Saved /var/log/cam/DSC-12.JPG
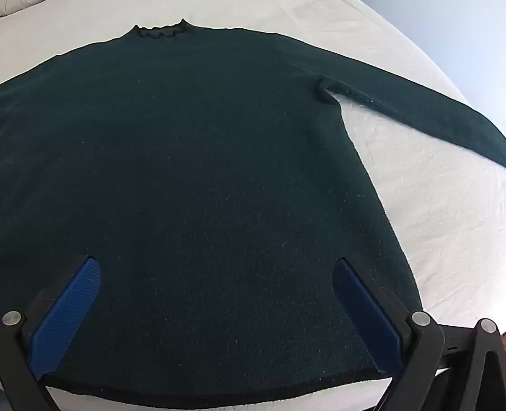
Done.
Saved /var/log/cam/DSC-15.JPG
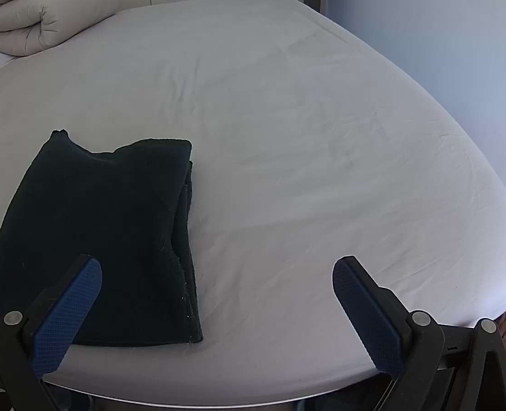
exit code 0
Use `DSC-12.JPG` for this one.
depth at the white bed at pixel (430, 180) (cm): 38.0
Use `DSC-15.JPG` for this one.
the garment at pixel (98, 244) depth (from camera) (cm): 16.4
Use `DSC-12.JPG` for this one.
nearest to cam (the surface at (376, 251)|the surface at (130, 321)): surface at (130, 321)
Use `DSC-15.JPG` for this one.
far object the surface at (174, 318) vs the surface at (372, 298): surface at (174, 318)
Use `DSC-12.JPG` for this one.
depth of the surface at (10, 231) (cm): 24.0
